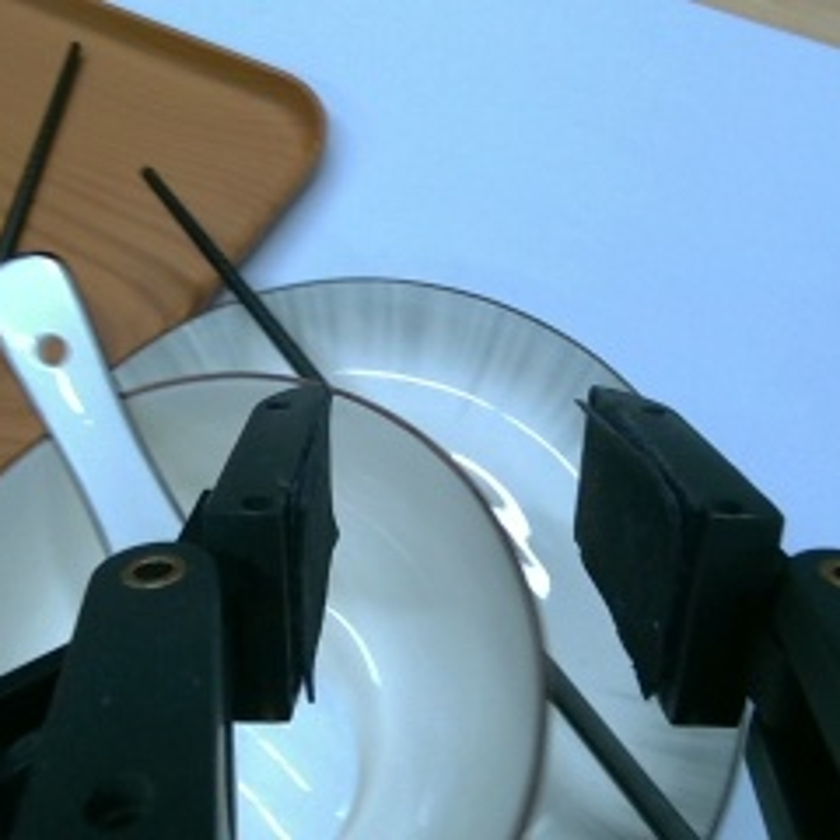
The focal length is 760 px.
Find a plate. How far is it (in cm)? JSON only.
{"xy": [404, 761], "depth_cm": 16.5}
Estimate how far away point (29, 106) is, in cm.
28.6
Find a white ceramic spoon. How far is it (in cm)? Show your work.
Pixel: (33, 309)
Edges: (43, 422), (115, 386)
Apparent span = √((115 - 43)² + (422 - 386)²) = 80 px
Physical span ≈ 1.5 cm
Depth = focal length · physical span / apparent span = 760 · 1.5 / 80 = 14.2 cm
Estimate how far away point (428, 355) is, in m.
0.220
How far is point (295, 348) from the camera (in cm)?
21.5
